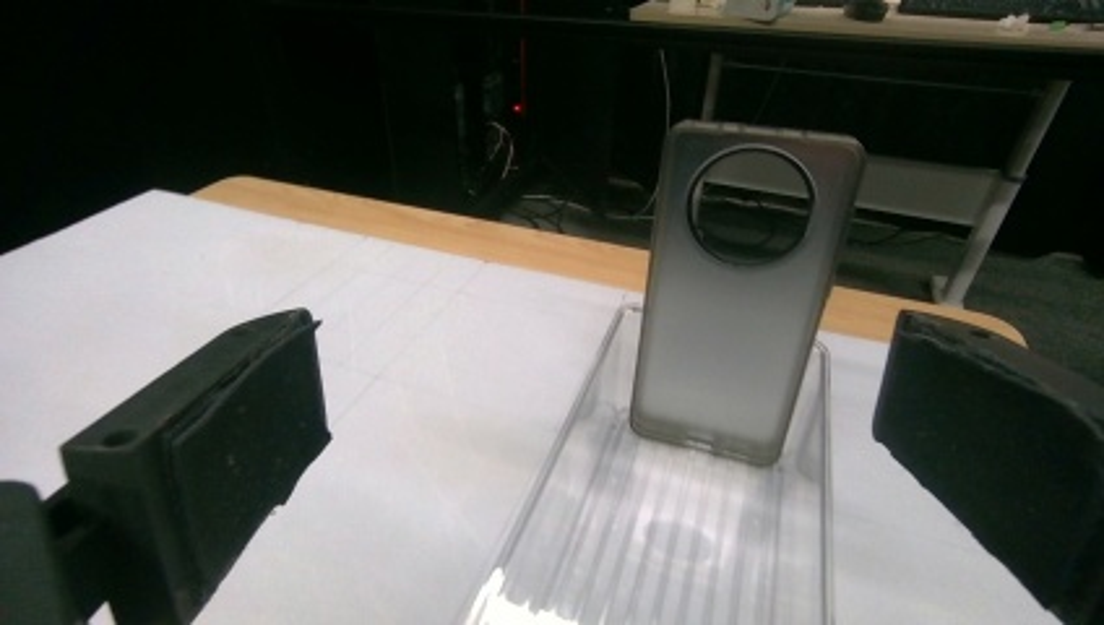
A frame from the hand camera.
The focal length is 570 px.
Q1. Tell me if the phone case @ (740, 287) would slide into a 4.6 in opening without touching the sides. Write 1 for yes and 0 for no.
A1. 1

